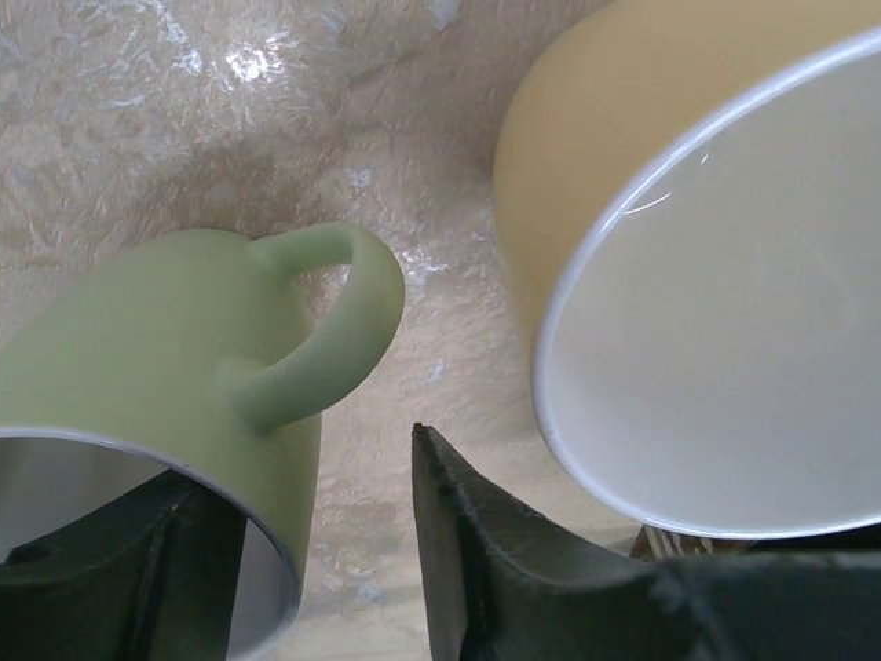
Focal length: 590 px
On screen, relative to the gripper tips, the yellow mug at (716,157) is higher.
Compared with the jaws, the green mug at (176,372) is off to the left.
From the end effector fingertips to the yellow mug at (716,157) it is 12.4 cm.
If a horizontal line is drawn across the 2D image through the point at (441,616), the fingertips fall above it.
